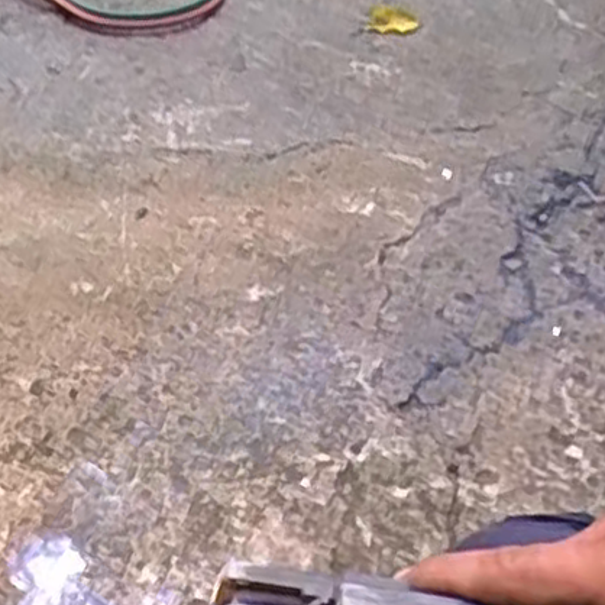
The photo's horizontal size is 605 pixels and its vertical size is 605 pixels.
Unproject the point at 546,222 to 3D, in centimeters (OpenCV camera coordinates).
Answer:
(29.6, -9.8, 114.9)

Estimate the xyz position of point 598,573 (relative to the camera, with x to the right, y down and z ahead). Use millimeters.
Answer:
(96, 88, 309)

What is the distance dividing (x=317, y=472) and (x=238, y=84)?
0.640 m

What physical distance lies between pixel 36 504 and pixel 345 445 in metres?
0.275

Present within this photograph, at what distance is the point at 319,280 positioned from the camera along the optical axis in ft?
3.341

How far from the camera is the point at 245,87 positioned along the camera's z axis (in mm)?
1278

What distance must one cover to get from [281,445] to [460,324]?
0.251 metres

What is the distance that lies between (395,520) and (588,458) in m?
0.209

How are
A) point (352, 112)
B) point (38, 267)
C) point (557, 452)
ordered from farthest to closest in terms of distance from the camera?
1. point (352, 112)
2. point (38, 267)
3. point (557, 452)

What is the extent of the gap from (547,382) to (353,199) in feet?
1.087

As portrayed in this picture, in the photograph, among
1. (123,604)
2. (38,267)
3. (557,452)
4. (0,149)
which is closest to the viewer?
(123,604)

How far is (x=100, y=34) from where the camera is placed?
1.337m

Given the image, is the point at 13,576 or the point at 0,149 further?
the point at 0,149

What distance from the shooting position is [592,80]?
4.706 feet

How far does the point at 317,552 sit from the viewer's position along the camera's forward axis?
78.3 centimetres

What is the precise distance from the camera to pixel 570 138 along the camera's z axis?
51.31 inches

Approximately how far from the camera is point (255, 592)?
0.321 metres

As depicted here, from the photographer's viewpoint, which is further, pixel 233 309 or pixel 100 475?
pixel 233 309

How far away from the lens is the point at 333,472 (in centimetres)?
83.6

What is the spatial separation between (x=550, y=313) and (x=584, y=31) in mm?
753

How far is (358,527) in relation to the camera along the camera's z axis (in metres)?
0.805

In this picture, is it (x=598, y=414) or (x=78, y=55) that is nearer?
(x=598, y=414)

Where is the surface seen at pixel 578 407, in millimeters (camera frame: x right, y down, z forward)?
(271, 103, 934)
